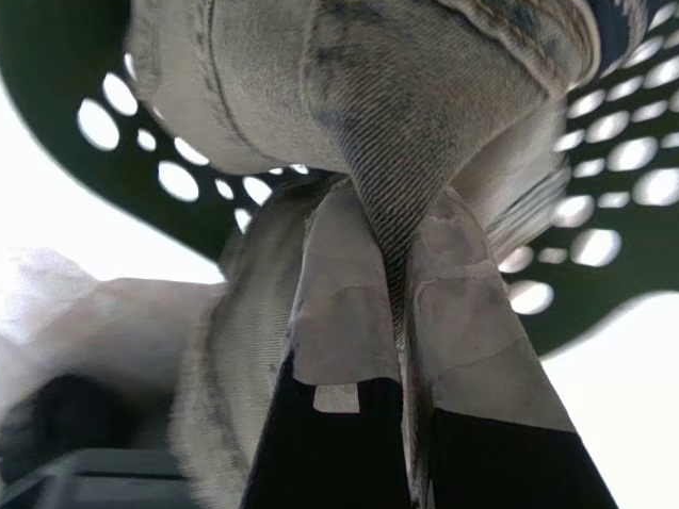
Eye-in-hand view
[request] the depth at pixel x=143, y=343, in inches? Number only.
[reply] 26.8
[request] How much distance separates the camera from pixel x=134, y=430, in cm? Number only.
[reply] 68.7
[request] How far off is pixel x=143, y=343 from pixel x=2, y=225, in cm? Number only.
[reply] 17.0
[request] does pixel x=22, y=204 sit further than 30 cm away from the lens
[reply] Yes
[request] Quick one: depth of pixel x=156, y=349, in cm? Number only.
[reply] 68.4
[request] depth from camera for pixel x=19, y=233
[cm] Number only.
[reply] 61.2
